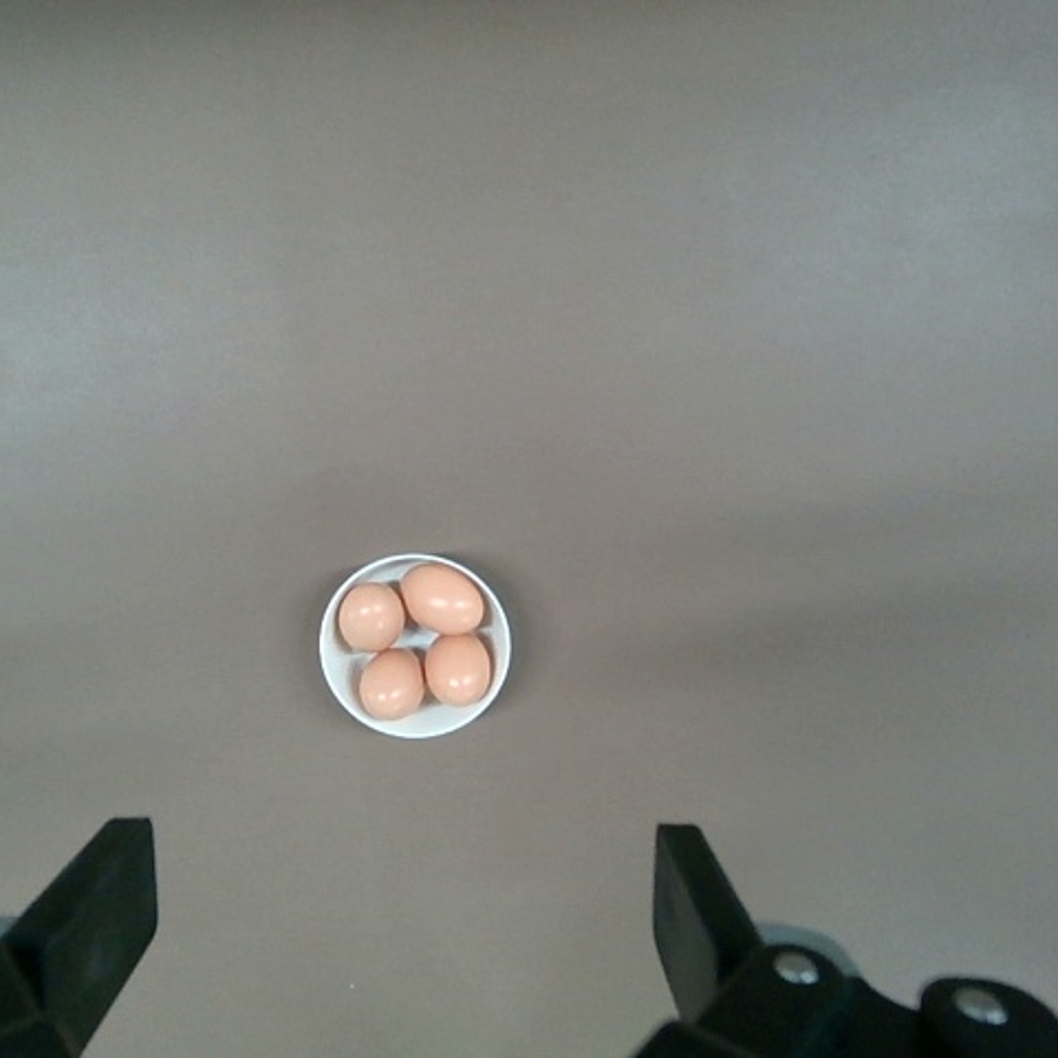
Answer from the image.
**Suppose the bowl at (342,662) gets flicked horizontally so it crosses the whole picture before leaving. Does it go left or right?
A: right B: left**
A

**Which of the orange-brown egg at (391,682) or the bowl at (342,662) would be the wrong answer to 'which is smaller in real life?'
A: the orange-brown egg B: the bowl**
B

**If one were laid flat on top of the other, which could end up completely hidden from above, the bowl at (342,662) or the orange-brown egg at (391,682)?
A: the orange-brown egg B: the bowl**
A

